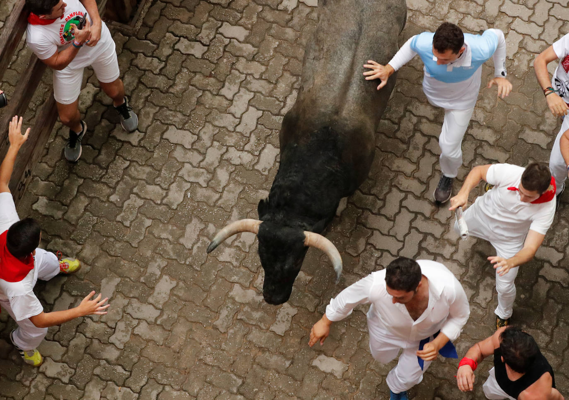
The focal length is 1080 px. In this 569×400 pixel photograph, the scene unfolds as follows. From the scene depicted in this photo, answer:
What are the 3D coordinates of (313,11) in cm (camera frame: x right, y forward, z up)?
(40, 1502, 261)

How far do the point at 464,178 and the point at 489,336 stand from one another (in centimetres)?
215

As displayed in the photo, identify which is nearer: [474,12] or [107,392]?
[107,392]

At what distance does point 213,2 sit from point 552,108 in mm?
6039

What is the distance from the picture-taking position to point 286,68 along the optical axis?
1444cm

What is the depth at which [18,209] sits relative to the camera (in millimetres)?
13203

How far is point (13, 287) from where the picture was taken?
9766 mm

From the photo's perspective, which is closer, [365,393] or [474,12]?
[365,393]

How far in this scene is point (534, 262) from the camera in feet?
41.0

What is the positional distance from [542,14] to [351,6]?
3.67 m

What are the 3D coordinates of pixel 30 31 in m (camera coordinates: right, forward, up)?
(-2.53, 10.78, 1.68)

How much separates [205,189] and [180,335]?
2.04 m

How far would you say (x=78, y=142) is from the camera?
13562 millimetres

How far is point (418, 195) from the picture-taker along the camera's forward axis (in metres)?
13.2

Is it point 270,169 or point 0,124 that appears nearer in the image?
point 0,124

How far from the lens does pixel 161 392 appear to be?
1173 centimetres

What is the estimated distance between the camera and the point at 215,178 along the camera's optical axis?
13.5 metres

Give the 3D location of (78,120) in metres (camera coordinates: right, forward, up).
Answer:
(-2.50, 13.09, 0.96)

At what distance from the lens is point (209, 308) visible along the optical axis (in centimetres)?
1234

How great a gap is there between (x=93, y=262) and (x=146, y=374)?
1.68 meters

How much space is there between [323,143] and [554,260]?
3331 millimetres
